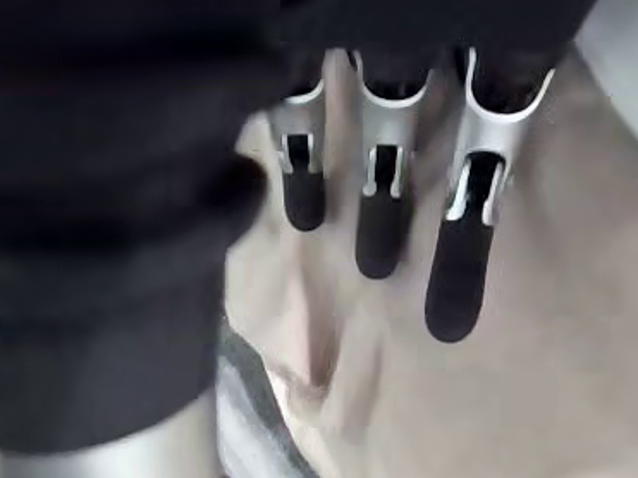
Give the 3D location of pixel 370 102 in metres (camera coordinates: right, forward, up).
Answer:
(0.014, 0.152, 0.036)

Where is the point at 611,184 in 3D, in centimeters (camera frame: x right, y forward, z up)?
(6.8, 12.3, 1.3)

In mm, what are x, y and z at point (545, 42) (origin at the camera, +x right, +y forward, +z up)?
(39, 96, 34)

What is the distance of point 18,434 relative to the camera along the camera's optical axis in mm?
65

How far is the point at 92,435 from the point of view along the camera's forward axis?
0.067 metres

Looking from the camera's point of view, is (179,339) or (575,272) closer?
(179,339)

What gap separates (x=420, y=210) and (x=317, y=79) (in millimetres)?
47

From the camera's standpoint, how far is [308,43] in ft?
0.276

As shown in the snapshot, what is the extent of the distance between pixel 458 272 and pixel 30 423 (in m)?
0.096

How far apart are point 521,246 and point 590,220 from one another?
0.065ft

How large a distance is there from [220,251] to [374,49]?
0.046m

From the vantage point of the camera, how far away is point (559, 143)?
0.432ft

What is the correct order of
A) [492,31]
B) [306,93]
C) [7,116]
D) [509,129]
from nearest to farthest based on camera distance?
[7,116] < [492,31] < [509,129] < [306,93]

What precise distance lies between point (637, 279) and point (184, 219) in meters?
0.107

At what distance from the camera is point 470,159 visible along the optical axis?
0.125m

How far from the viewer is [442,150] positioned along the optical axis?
162mm

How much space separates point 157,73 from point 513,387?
0.130m

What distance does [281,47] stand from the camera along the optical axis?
7.5 cm

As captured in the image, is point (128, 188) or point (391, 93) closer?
point (128, 188)

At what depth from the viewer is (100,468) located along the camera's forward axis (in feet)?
0.227

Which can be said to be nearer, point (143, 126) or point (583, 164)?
point (143, 126)

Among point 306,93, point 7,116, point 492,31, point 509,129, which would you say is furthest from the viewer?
point 306,93

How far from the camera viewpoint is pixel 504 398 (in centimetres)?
15.0
